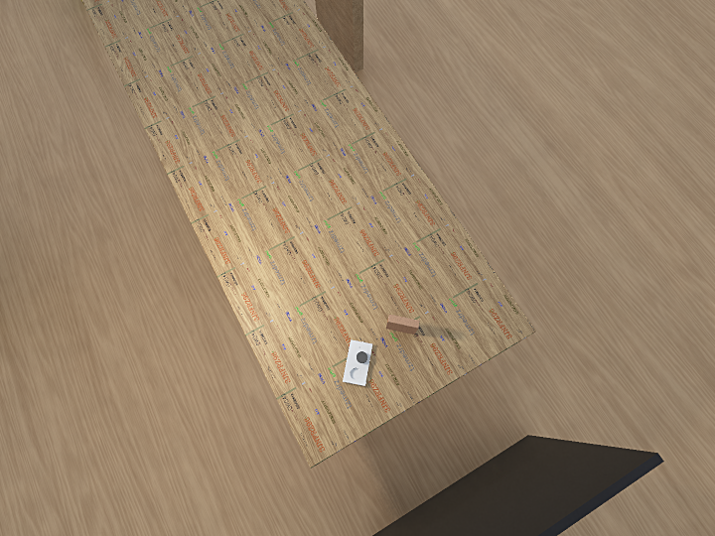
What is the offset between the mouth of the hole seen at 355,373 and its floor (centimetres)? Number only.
1.0
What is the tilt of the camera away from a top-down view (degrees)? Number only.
18
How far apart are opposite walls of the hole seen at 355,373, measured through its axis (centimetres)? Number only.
3.0
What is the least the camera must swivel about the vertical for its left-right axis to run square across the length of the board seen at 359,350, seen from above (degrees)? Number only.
13
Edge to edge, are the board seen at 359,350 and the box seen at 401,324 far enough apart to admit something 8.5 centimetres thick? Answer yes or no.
No
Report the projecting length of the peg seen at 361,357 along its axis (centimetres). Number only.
1.1
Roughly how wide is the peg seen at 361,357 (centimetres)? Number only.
3.0
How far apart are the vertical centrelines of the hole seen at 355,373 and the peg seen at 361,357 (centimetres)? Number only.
4.5
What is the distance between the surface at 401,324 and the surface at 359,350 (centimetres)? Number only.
14.6
